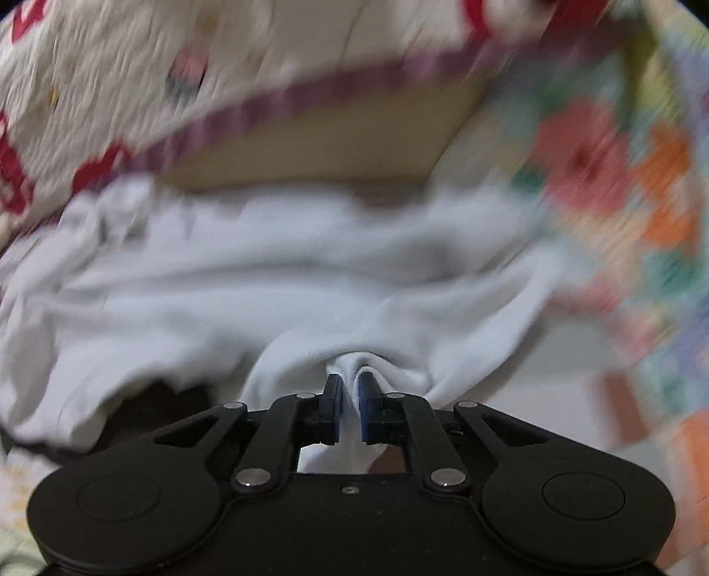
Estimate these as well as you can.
hey which is further back, the point at (602,424) or the point at (629,346) Between the point at (602,424) and the point at (629,346), the object deeper in the scene is the point at (629,346).
i need the depth for the point at (288,33) From the viewpoint of this photo, the point at (288,33) is 28 centimeters away.
I want to know how far the point at (600,165) is from the camera. Relative to the camera, the point at (600,165) sits at a depth of 32 centimeters.
how far is it the point at (602,424) to the point at (629,346) As the crow flies, the point at (602,424) to the point at (629,346) is 12 centimeters.
